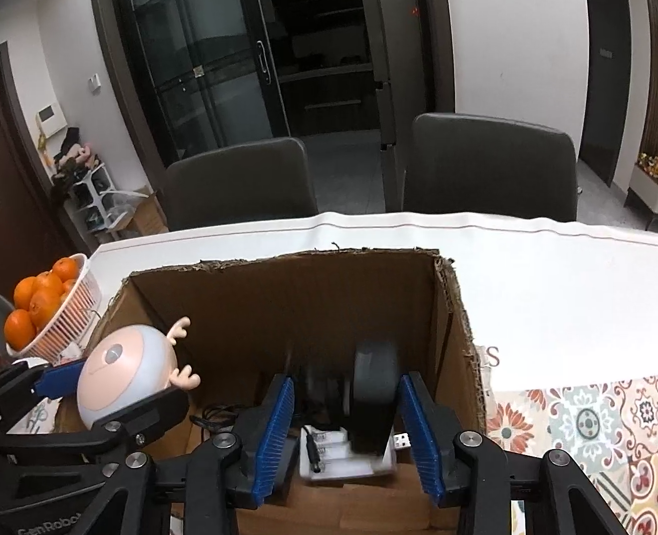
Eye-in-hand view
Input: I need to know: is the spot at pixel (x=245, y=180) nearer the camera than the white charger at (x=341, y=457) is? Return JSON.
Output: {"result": false}
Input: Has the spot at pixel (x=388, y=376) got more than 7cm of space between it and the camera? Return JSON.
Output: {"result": true}
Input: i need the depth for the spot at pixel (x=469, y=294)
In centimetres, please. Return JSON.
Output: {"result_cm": 32.2}
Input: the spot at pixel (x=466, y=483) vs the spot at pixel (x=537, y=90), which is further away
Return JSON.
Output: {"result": "spot at pixel (x=537, y=90)"}
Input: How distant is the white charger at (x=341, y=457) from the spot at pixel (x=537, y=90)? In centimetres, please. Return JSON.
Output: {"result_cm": 132.8}
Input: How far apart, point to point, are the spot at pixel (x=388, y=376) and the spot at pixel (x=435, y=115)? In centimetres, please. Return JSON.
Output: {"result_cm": 60.3}
